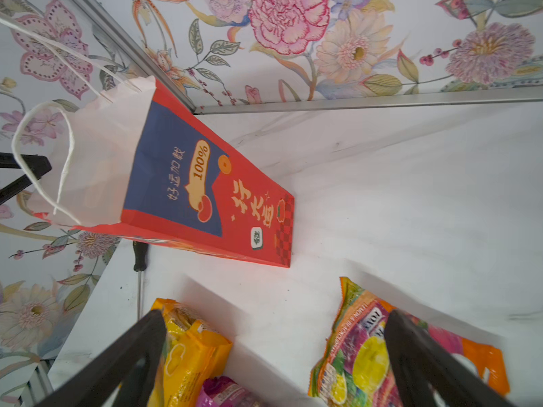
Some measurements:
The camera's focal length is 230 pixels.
To shift a digital zoom from framing the purple packet at pixel x=223, y=393 to framing the fruit-printed packet at pixel x=352, y=378, which horizontal direction must the view pan in the image, left or right? Answer: right
Which edge of the image, left or right, should be trimmed inward to remove the fruit-printed packet at pixel x=352, y=378 while keeping the purple packet at pixel x=223, y=393? Answer: right
